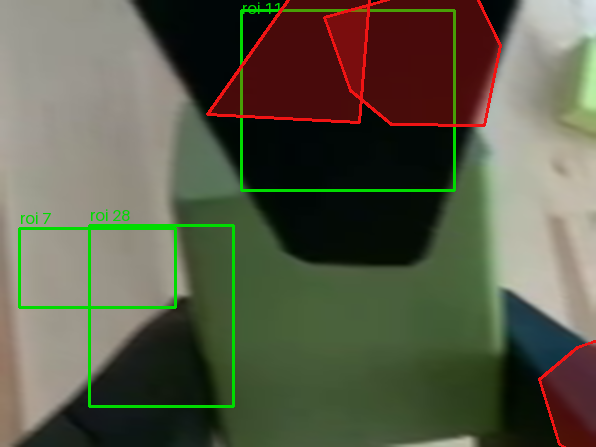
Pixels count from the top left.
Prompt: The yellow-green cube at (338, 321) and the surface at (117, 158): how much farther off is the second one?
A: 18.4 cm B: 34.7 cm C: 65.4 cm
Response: A

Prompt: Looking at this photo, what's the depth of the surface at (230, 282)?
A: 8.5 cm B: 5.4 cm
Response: A

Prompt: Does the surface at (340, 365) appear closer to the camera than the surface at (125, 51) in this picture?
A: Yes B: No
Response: A

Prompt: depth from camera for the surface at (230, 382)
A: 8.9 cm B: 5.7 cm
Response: A

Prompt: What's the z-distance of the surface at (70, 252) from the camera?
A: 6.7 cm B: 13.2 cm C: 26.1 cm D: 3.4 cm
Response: C

